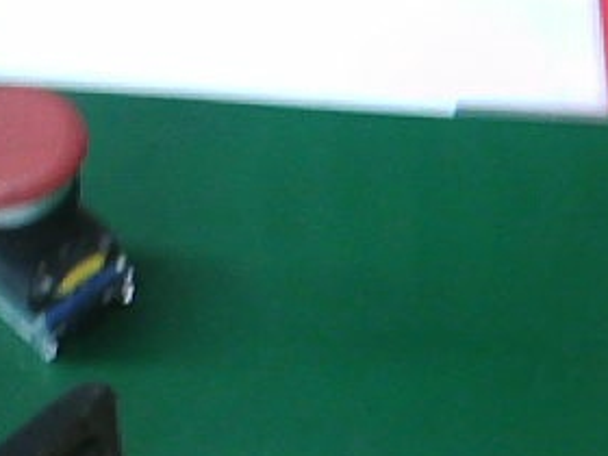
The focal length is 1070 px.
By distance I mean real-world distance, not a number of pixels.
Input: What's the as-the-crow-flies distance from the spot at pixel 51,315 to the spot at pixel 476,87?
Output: 0.234 meters.
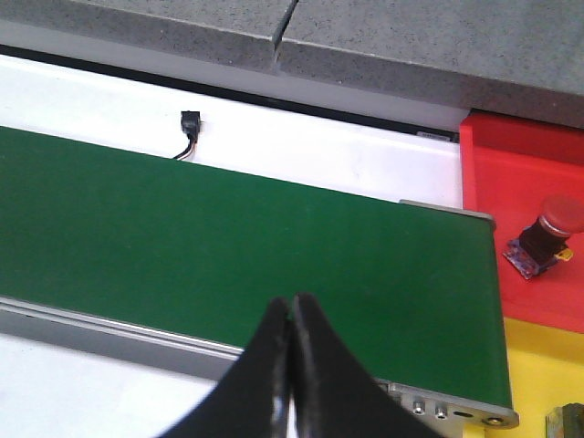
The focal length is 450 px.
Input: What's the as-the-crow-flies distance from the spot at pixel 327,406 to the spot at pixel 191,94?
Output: 0.528 meters.
